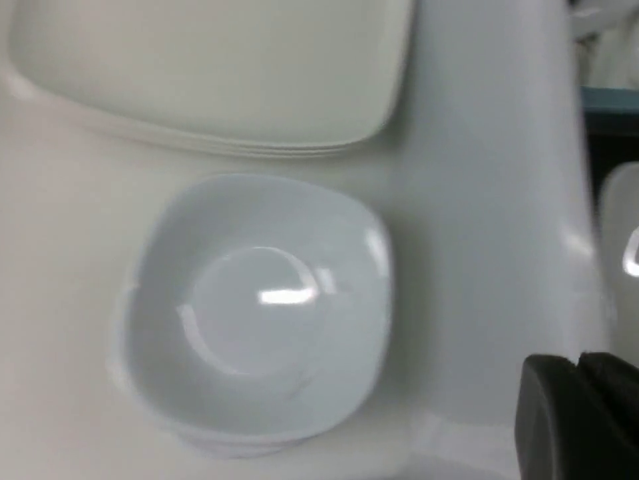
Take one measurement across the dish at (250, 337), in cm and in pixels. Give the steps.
Physical size ~ 12.6 cm
Opposite edges: (134, 287), (385, 350)
Size in the image = sqrt((385 - 134)**2 + (350 - 287)**2) = 259 px
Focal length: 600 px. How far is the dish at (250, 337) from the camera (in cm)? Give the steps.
Depth = focal length * physical size / size in the image = 600 * 12.6 / 259 = 29.2 cm
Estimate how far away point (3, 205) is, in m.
0.344
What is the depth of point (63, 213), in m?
0.351
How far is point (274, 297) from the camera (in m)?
0.320
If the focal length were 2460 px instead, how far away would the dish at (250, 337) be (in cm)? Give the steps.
Depth = focal length * physical size / size in the image = 2460 * 12.6 / 259 = 119.7 cm
